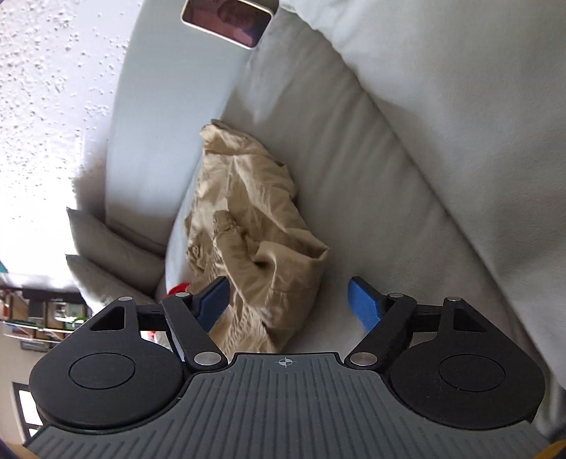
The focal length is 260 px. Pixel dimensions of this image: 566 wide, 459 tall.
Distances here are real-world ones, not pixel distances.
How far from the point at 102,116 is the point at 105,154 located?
0.472 feet

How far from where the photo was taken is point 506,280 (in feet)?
0.299

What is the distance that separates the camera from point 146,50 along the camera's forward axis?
1.107 ft

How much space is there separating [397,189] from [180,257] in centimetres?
58.8

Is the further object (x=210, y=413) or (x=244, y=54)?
(x=244, y=54)

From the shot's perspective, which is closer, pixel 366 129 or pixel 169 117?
pixel 366 129

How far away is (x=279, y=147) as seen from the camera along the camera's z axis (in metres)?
0.276

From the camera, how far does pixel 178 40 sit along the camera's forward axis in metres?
0.329

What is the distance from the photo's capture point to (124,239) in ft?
2.762

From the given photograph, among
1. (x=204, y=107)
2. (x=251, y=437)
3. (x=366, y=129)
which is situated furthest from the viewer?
(x=204, y=107)

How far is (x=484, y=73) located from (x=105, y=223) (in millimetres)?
1093

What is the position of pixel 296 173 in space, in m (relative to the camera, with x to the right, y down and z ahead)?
(0.005, -0.050, 0.239)

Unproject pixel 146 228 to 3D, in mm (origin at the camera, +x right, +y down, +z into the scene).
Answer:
(-484, 6, 799)

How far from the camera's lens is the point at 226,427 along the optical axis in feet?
0.123

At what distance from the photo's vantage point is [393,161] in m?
0.159

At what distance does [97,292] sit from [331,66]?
3.443 ft

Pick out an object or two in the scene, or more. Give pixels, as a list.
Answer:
- white textured wall (46, 81)

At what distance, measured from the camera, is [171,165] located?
1.856ft
